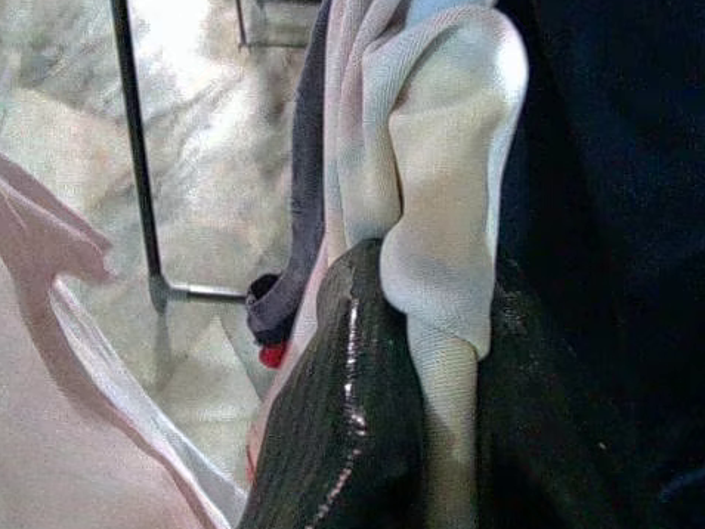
Ranking the surface at <251, 217> and the surface at <365, 110> by depth, the farther comes out as the surface at <251, 217>.
Comparing the surface at <566, 390> with the surface at <411, 12>, the nearer to the camera is the surface at <566, 390>.
Relative to the camera, the surface at <485, 281> sits at a depth of 6.7 centimeters.
